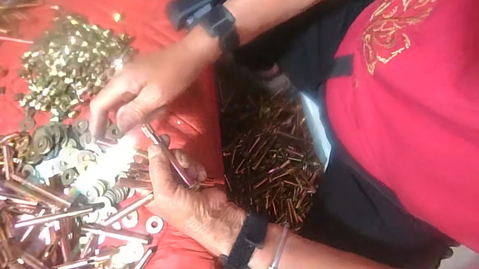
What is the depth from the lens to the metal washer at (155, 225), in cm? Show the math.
Edges: (145, 224), (164, 224)
Actual span across the line of sight ≈ 2.4 cm
Apparent span = 164 - 145 = 19 px
Focal length ≈ 280 px
Distance = focal length · actual span / apparent span = 280 · 2.4 / 19 = 35.4 cm
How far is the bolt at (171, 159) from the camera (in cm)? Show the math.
Edges: (143, 124), (191, 187)
Actual span across the line of sight ≈ 8.9 cm
Apparent span = √((191 - 143)² + (187 - 124)²) = 79 px
Distance = focal length · actual span / apparent span = 280 · 8.9 / 79 = 31.5 cm
